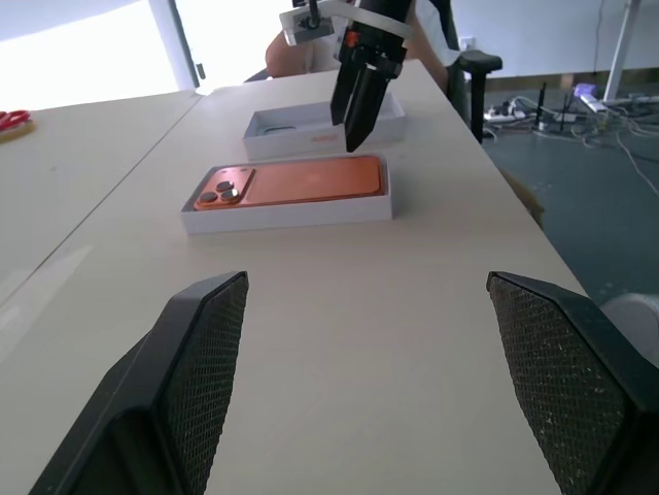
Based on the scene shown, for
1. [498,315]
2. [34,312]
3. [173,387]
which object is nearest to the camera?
[173,387]

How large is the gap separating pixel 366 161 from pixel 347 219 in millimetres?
62

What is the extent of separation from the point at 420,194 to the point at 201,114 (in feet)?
1.415

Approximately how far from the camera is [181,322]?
0.230 feet

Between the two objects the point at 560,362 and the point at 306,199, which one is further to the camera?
the point at 306,199

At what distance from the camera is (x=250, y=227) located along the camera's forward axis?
33.1 cm

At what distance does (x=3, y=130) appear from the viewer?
67.5 centimetres

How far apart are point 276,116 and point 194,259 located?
9.72 inches

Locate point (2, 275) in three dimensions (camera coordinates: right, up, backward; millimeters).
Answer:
(-272, -22, -332)

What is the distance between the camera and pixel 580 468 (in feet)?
0.217

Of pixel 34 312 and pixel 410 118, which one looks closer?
pixel 34 312

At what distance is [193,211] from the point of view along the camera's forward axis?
12.78 inches

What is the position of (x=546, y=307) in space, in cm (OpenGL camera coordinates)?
(4.1, -1.1, -7.7)

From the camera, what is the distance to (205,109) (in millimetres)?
653

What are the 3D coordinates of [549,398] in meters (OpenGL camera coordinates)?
(0.041, -0.028, -0.075)

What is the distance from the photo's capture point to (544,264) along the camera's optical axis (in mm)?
258

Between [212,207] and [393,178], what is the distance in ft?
0.533

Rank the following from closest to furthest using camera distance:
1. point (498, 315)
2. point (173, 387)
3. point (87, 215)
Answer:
point (173, 387) < point (498, 315) < point (87, 215)

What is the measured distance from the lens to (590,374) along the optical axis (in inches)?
2.52

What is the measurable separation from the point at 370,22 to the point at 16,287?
1.134 ft

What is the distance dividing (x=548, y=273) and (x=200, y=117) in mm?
546

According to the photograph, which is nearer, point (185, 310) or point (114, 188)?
point (185, 310)

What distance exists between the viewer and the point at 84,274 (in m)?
0.316
